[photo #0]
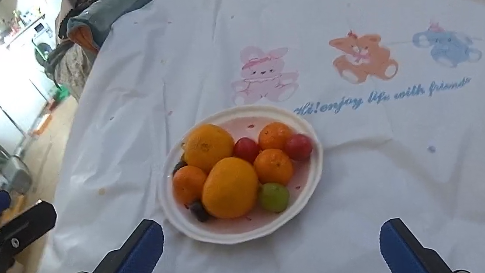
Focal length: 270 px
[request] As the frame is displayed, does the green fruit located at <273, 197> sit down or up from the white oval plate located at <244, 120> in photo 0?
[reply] Down.
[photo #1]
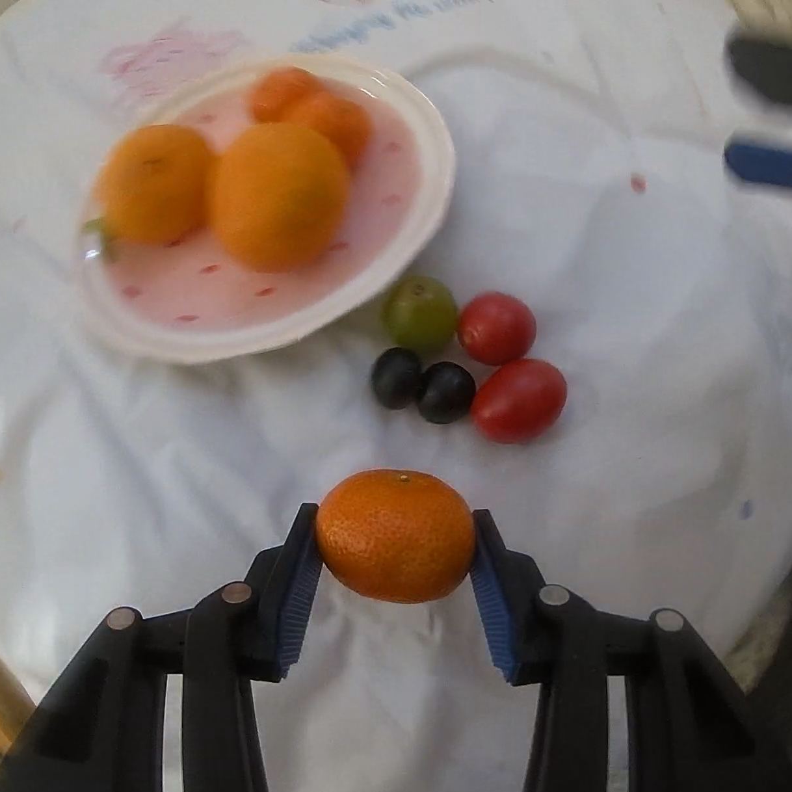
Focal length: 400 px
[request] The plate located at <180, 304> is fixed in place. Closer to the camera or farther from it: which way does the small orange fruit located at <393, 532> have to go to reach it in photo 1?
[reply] Farther.
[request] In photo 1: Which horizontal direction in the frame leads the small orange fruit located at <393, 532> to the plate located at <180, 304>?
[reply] Left.
